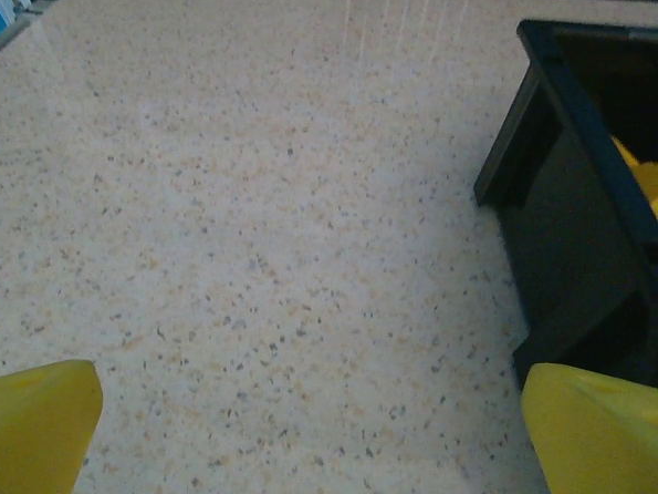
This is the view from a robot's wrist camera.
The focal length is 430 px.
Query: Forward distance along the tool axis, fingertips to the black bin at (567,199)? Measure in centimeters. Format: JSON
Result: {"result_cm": 7.0}
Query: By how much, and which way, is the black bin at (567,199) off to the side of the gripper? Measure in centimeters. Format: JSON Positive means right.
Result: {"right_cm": 8.9}
